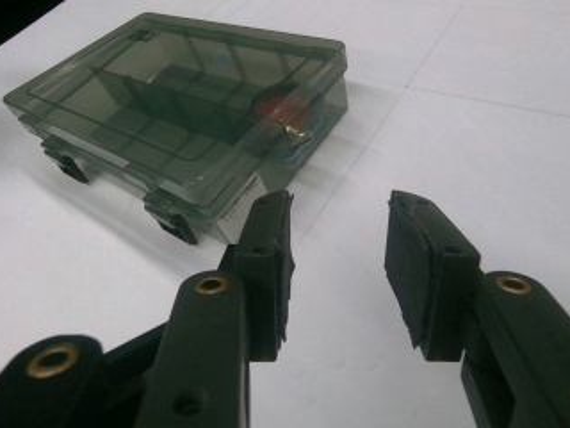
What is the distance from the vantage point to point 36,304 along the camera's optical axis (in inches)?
9.32

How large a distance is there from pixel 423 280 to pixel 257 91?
0.816 ft

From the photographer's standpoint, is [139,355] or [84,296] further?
[84,296]

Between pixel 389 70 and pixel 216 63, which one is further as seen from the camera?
pixel 216 63

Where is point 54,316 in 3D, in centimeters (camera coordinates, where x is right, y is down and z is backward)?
(-13.1, 5.8, -22.7)

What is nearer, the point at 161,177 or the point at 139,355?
the point at 139,355

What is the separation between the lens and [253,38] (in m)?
0.265

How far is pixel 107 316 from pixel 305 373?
11.7cm

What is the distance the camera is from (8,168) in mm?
329

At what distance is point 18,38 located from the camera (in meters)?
0.492

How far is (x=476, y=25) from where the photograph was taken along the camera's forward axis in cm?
27.7

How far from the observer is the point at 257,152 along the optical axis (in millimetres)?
198

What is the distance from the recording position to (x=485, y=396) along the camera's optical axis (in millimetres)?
65

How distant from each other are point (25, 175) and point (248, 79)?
0.630 ft

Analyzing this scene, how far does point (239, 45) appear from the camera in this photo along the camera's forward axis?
279 mm

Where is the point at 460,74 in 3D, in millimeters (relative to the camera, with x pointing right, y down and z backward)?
(119, -95, -253)

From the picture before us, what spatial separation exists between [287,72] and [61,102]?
17.2 cm

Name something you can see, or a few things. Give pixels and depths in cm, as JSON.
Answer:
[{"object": "box", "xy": [180, 107], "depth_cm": 26.8}]
